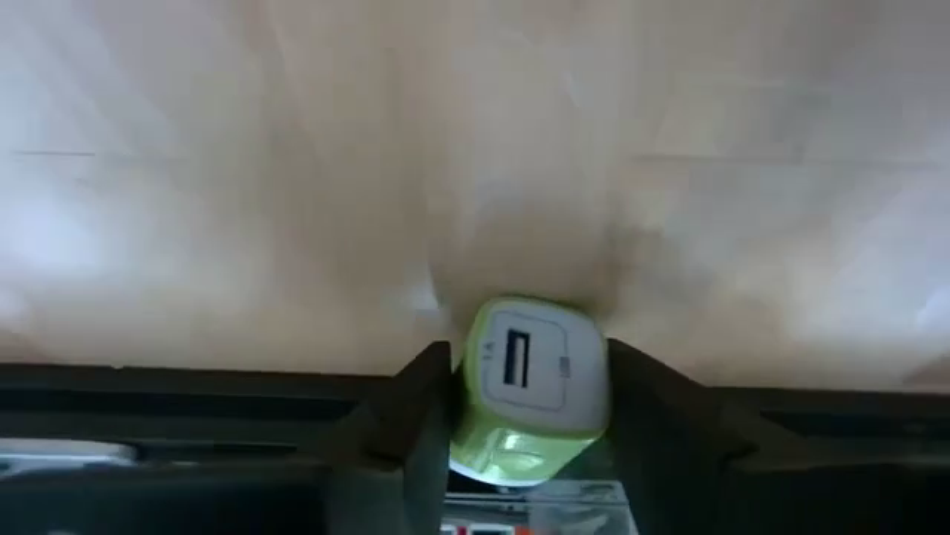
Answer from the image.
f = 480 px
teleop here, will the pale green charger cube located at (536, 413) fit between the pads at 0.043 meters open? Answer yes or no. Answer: Yes
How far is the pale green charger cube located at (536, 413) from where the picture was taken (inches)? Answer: 3.5 inches, roughly.
